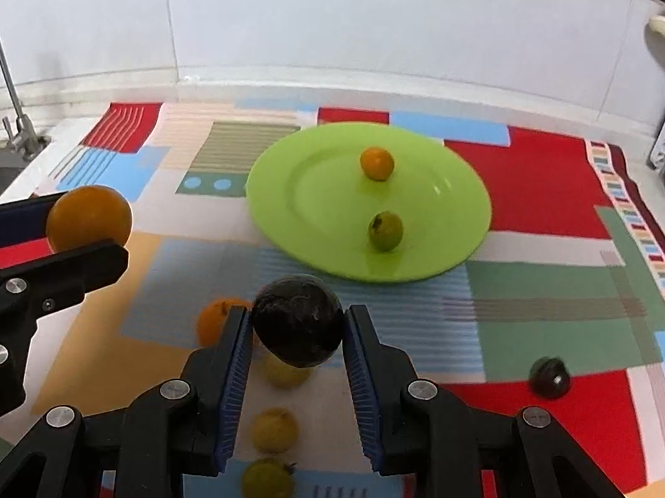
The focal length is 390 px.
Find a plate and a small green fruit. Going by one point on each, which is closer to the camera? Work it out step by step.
Plate: pixel (310, 207), depth ≈ 33.7 cm
Small green fruit: pixel (385, 230), depth ≈ 28.3 cm
Compare the depths: 28.3 < 33.7
Closer to the camera: small green fruit
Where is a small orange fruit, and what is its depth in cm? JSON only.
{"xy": [377, 162], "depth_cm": 35.1}
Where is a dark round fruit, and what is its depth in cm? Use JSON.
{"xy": [297, 321], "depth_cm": 10.6}
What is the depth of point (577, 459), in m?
0.045
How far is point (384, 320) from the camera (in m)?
0.255
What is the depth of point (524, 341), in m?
0.233
